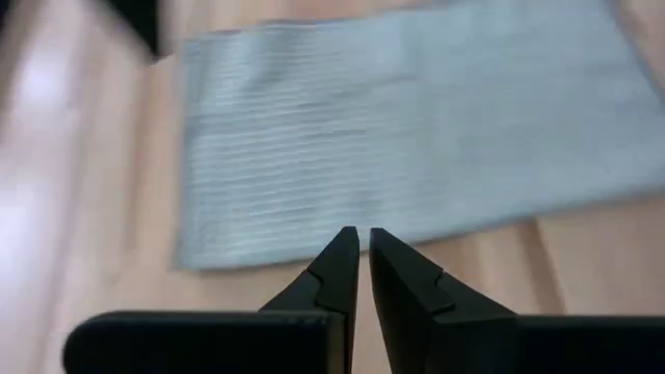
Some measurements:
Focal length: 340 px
Work out how far point (244, 90) is from the towel at (395, 135).
Point (244, 90) and the towel at (395, 135) sit about 122 mm from each other.

how far between point (407, 116) and point (156, 112)
The direct distance between point (407, 116) and point (156, 112) works out to 195 mm.

Find the distance between point (244, 90) and the camera.
Judging by eye, point (244, 90) is 262 mm from the camera.

